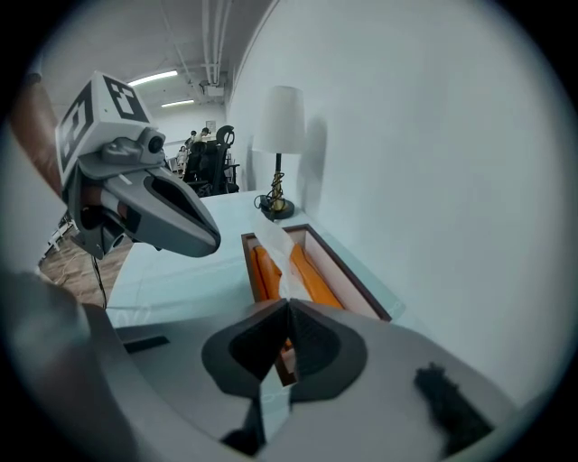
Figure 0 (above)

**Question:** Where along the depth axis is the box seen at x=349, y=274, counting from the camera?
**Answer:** 176 mm

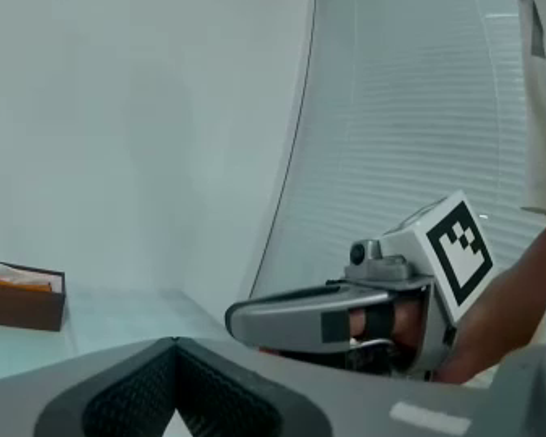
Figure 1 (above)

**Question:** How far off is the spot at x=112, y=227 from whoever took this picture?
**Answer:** 652 mm

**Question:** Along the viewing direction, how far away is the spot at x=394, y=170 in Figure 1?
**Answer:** 625 mm

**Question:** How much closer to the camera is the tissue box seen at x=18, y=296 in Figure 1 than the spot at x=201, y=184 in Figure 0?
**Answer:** 953 mm

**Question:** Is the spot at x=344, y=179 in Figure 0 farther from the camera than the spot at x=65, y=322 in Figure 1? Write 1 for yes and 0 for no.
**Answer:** 0

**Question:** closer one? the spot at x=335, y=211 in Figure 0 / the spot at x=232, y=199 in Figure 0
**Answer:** the spot at x=335, y=211 in Figure 0

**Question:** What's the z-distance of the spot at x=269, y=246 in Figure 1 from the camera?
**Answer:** 785 mm

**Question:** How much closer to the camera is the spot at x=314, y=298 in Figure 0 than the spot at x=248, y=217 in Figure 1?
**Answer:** 662 mm

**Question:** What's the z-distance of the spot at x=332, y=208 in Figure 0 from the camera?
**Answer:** 387 mm

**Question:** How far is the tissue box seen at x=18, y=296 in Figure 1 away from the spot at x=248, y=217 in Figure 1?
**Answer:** 680 mm

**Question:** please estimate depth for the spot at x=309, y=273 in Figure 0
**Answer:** 185 mm

